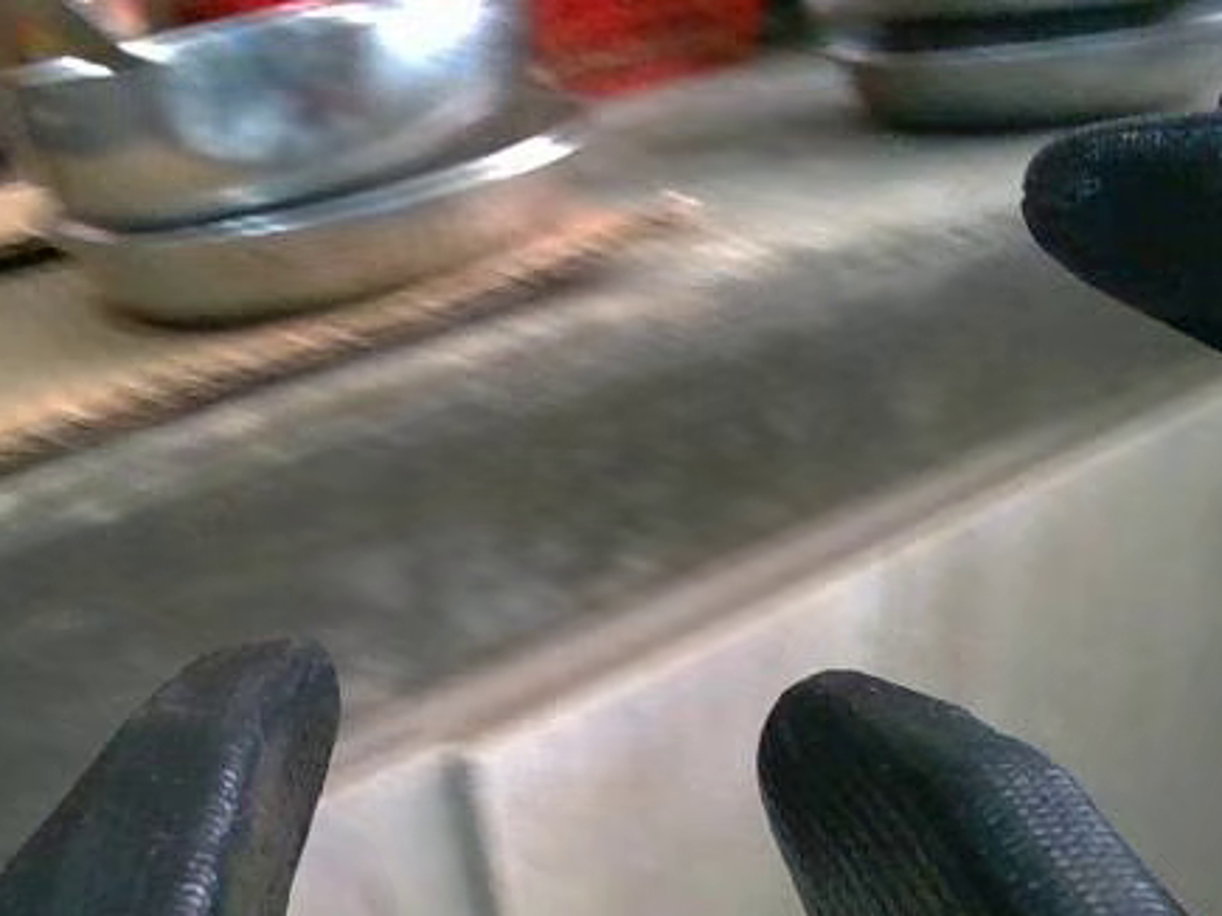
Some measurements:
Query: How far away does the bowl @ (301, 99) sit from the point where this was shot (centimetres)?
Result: 28.5 centimetres
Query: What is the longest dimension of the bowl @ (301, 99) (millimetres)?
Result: 139 millimetres
